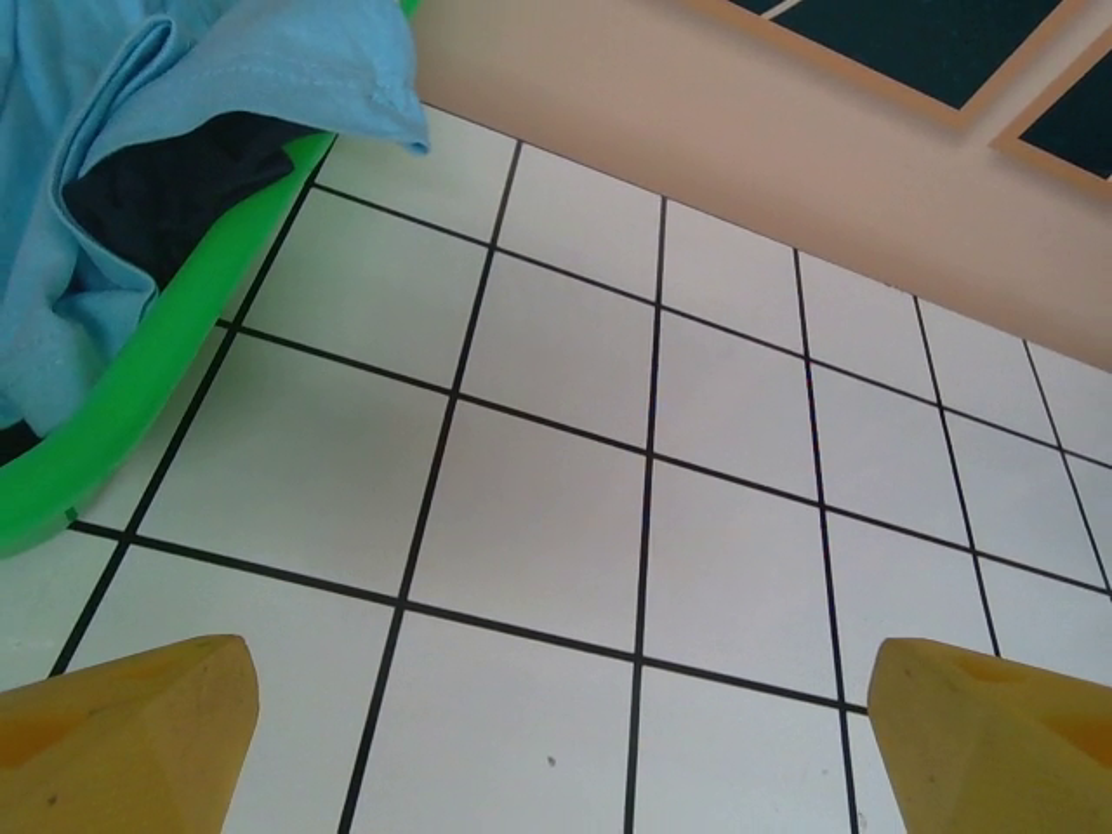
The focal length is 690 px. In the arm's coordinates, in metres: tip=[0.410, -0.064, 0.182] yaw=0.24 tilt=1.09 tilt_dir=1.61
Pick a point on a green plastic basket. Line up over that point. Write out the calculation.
Green plastic basket: at (124, 393)
Where the gripper would land: (378, 793)
Gap right in the image ~ -0.088 m
Gap up in the image ~ 0.076 m
Image right, in the arm's axes = (cos(yaw), sin(yaw)) = (cos(0.24), sin(0.24)) = (0.971, 0.238)
Image up, in the arm's axes = (-sin(yaw), cos(yaw)) = (-0.238, 0.971)
Move = gap right * image right + gap up * image up = -0.088 * (0.971, 0.238) + 0.076 * (-0.238, 0.971) = (-0.104, 0.053) m
Target = tip + move = (0.410, -0.064) + (-0.104, 0.053) = (0.306, -0.011) m
Length of the move = sqrt((-0.104)**2 + 0.053**2) = 0.117 m
Lined up before moving (within 0.02 m)? 0.117 >= 0.02, so no
